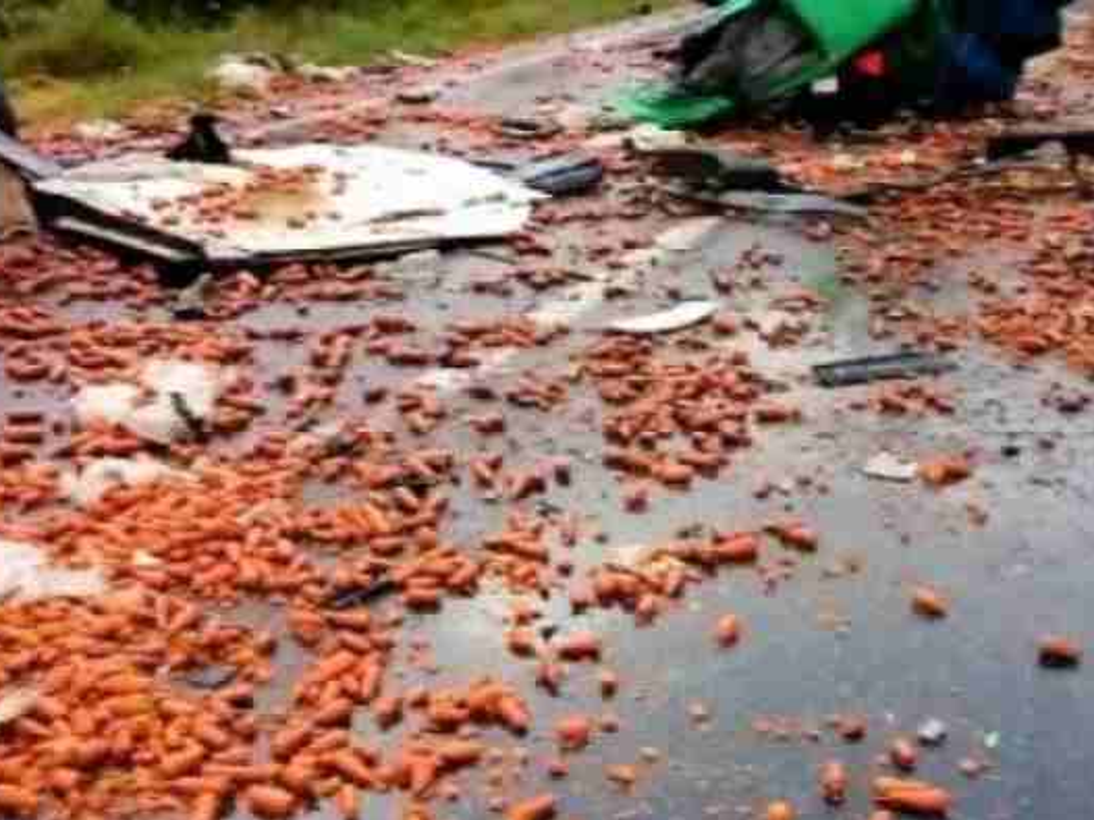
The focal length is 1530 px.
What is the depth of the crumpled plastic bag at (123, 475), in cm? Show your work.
Opposite edges: (65, 499), (171, 464)
True size ~ 35.3 cm
Size in pixels = sqrt((171 - 65)**2 + (499 - 464)**2) = 112 px
Distance = focal length * true size / size in pixels = 1530 * 35.3 / 112 = 482.2 cm
